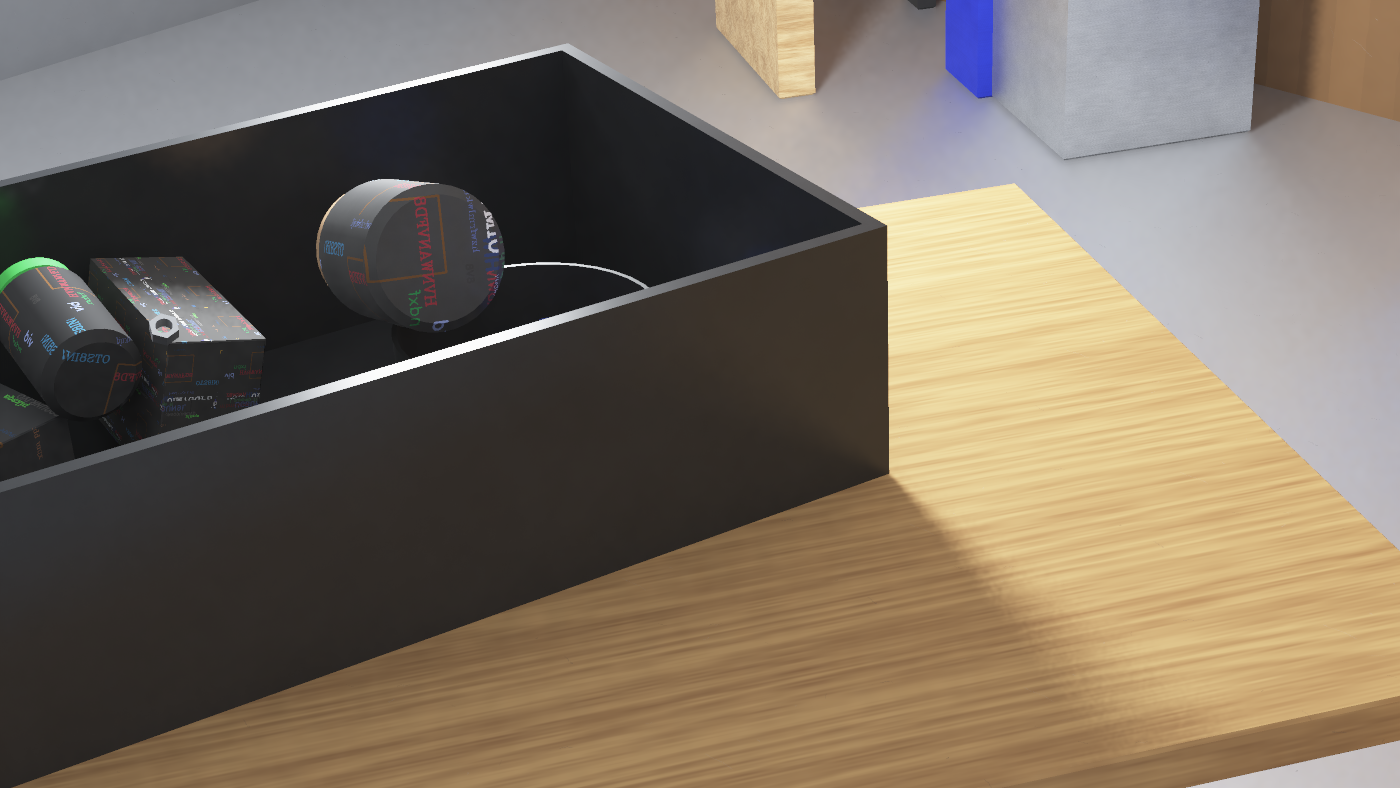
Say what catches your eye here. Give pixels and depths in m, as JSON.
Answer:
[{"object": "nut", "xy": [163, 322], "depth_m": 1.414}]

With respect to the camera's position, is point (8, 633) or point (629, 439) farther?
point (629, 439)

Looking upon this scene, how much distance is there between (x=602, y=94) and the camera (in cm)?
163.4

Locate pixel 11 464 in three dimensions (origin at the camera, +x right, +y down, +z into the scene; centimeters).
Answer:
(-41.3, 4.2, 139.5)

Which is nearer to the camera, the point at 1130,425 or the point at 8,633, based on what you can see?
the point at 8,633

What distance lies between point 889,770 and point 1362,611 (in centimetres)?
30.2

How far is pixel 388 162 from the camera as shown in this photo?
163.2 cm

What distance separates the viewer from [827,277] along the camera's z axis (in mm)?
1368

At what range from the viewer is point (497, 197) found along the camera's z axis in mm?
1690

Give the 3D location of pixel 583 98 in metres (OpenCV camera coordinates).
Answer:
(-0.083, -0.211, 1.662)

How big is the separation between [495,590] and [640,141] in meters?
0.40

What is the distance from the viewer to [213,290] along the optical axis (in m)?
1.51

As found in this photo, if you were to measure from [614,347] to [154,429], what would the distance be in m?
0.32

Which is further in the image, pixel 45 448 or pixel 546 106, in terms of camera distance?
pixel 546 106

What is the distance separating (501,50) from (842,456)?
8.931 feet

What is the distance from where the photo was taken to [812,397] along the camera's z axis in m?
1.40

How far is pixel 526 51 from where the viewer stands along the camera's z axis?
403.2 centimetres

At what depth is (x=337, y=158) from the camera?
1.61 m
